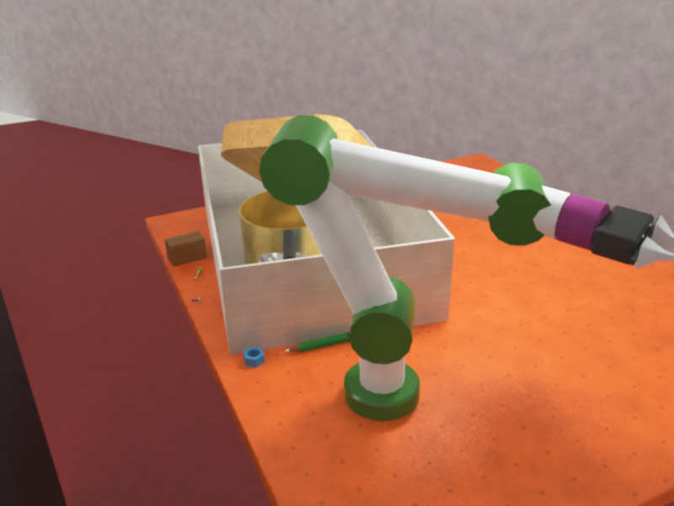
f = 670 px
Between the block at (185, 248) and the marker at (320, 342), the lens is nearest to the marker.
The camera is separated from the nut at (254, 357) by 112 centimeters.
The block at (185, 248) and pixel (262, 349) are 38 centimeters apart.
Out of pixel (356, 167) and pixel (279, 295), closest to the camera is pixel (356, 167).
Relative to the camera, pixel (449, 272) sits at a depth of 119 centimeters.
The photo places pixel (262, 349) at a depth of 114 centimeters.
